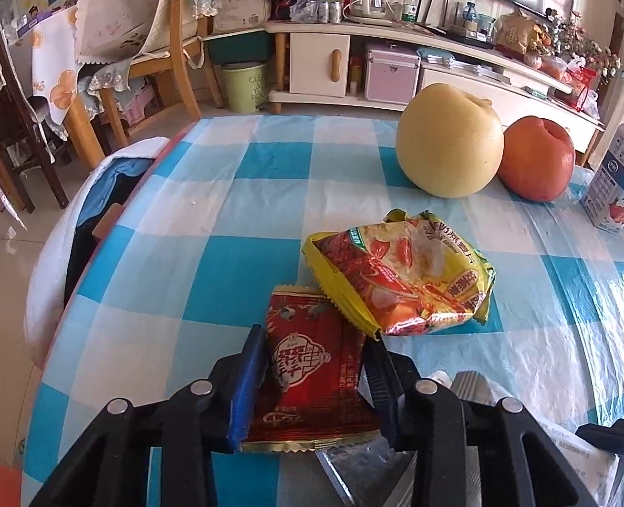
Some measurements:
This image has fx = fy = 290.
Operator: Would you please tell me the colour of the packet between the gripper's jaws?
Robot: The packet between the jaws is dark red.
Operator: how far away is the spot at (362, 476) from the camera in this shot
Tell me briefly.
Robot: Estimated at 8.8cm.
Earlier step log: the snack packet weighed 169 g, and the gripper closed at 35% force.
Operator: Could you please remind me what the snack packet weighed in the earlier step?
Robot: It weighed 169 g.
Operator: Does the blue-checked tablecloth at (204, 252) fall at a range of less than 6cm from the camera?
Robot: Nope
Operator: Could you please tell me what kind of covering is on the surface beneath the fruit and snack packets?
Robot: They are on a table covered with a blue and white checked tablecloth.
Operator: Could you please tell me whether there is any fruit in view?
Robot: Yes, there is.
